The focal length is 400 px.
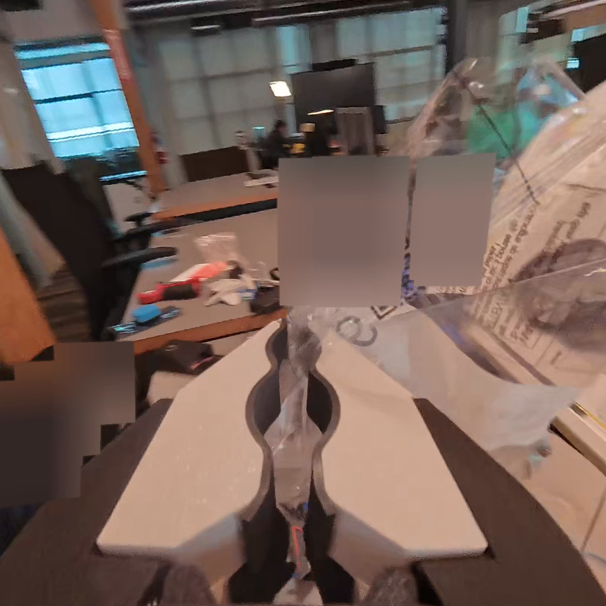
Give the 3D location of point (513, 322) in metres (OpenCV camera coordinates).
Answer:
(0.171, 0.020, 0.335)

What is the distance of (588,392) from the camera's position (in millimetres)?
264

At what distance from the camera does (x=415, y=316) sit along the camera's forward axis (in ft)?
0.369

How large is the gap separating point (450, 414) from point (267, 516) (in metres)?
0.063

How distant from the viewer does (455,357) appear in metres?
0.167

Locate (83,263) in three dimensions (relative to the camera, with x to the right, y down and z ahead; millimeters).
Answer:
(-733, -117, 1362)

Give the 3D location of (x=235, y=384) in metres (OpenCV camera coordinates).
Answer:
(-0.016, 0.021, 0.096)

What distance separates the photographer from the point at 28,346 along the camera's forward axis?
715 mm

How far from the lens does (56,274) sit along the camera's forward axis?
4.611m

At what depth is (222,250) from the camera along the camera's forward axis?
110.5 cm

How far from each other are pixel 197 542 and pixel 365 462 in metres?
0.034

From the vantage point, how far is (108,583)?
5.2 centimetres

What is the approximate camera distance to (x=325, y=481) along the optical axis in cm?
7.0

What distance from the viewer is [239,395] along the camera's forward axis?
9.2cm
